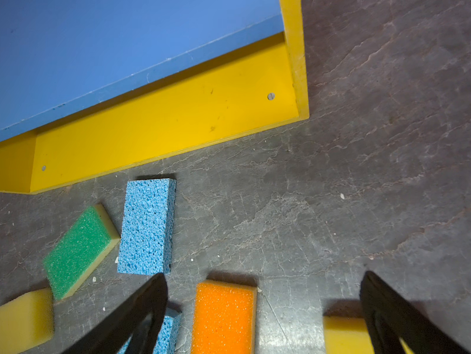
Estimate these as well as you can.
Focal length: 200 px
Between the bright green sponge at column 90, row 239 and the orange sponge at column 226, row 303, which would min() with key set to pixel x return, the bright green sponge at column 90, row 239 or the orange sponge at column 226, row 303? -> The bright green sponge.
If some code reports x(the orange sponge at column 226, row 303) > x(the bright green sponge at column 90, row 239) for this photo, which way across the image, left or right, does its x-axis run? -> Right.
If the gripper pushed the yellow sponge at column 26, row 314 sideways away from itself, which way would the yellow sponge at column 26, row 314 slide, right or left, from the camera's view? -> Left.
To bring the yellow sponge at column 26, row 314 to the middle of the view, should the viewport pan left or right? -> Left.
